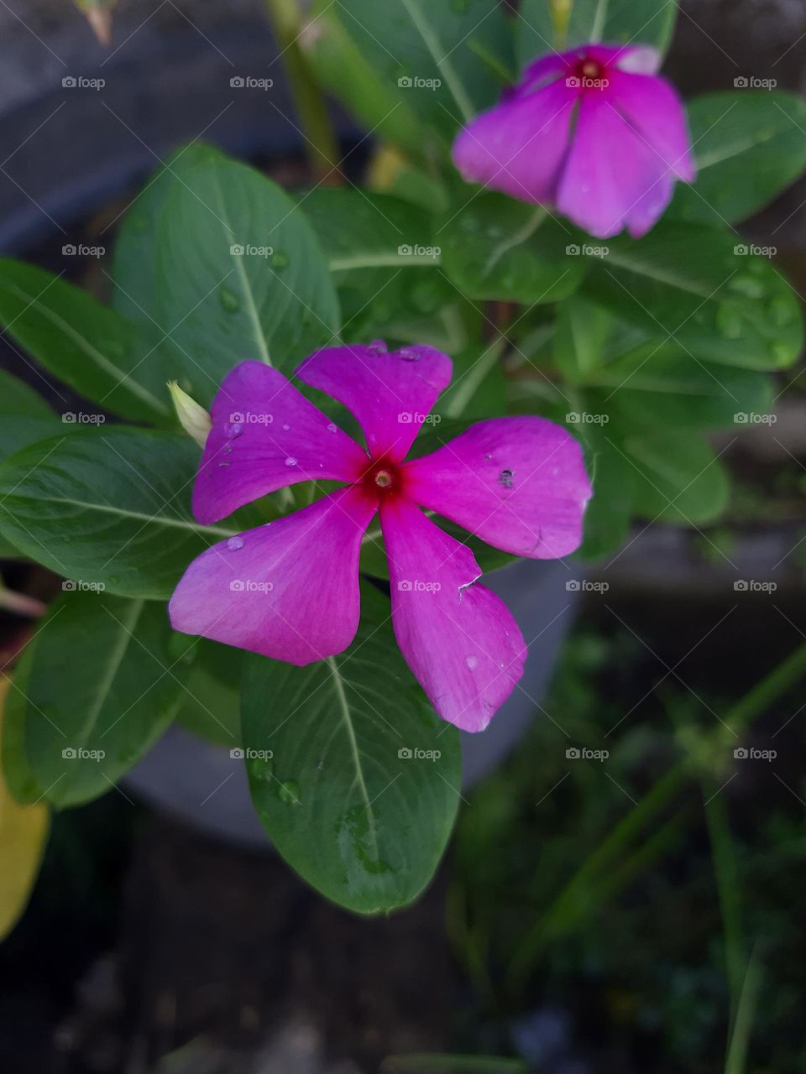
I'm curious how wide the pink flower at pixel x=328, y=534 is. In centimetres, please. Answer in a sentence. The width of the pink flower at pixel x=328, y=534 is 3.9 cm.
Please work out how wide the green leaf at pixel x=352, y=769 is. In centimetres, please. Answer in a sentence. The green leaf at pixel x=352, y=769 is approximately 2.3 cm in width.
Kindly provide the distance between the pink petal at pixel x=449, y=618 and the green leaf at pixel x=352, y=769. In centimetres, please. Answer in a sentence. The real-world distance between the pink petal at pixel x=449, y=618 and the green leaf at pixel x=352, y=769 is approximately 2.5 cm.
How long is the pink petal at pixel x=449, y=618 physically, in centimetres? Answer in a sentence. Lengthwise, the pink petal at pixel x=449, y=618 comes in at around 2.4 cm.
